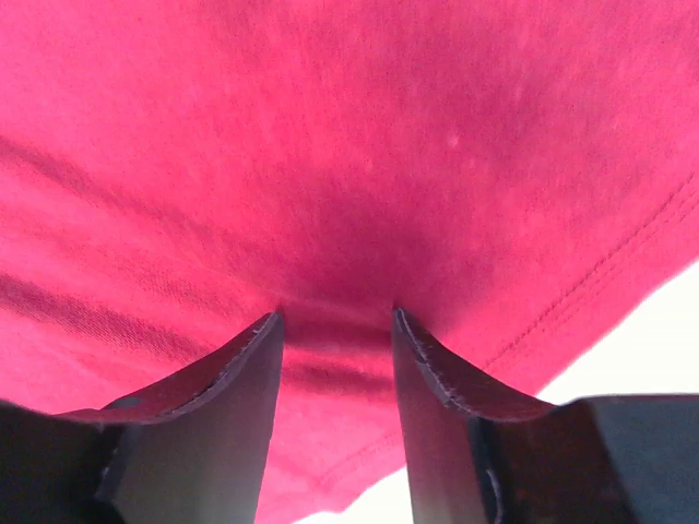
The segment joining the red t-shirt located at <350, 131> and the surface at <181, 320> has a length of 9.3 centimeters.
distance from the surface at <151, 390> to the surface at <280, 403> is roughly 10.2 centimeters
Of the surface at <400, 301> and the red t-shirt located at <350, 131>, the one with the larger depth is the surface at <400, 301>.
The real-world distance between the surface at <400, 301> and the surface at <640, 80> is approximately 8.8 centimeters.
The estimated depth of the surface at <151, 390> from the camera is 8.2 centimeters.
Straight-line distance, the surface at <476, 397> to the surface at <286, 209>: 7.7 centimeters.
